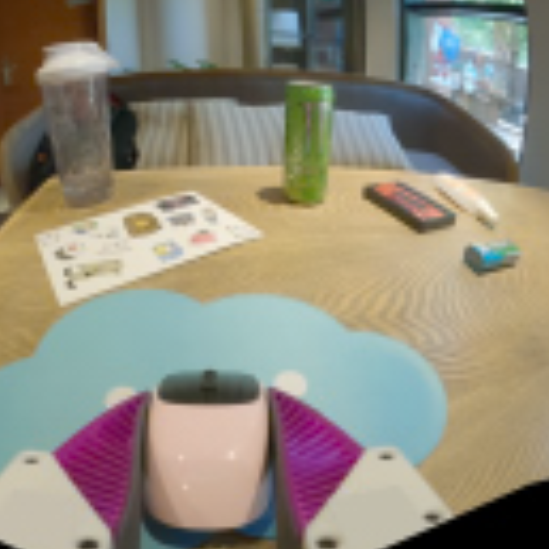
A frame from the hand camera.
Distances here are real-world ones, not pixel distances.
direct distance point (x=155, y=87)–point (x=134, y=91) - 0.09 meters.
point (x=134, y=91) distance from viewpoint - 1.34 meters.
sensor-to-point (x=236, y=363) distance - 0.24 meters.
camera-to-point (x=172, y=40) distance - 2.19 meters.
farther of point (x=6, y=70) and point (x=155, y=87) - Point (x=6, y=70).
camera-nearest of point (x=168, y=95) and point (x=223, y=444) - Point (x=223, y=444).
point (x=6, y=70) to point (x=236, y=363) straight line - 3.16 meters.
